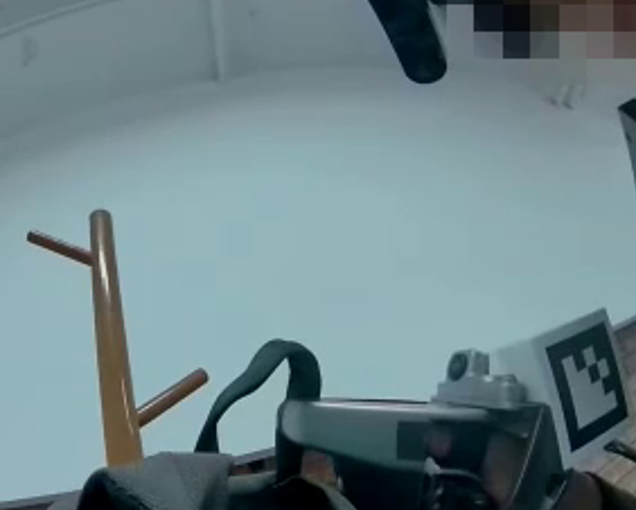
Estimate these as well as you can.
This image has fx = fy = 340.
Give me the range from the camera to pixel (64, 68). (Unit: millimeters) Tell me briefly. The camera is separated from pixel (64, 68) by 1250 millimeters.
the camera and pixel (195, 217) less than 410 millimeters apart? No
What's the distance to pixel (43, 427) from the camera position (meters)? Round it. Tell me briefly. Measured from the camera, pixel (43, 427) is 0.43 meters away.
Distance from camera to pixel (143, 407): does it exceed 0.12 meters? Yes
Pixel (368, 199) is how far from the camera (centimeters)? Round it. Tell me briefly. Pixel (368, 199) appears at a camera distance of 106 centimeters.
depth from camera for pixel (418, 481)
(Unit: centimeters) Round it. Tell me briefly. Along the camera's viewing axis, pixel (418, 481) is 17 centimeters out.
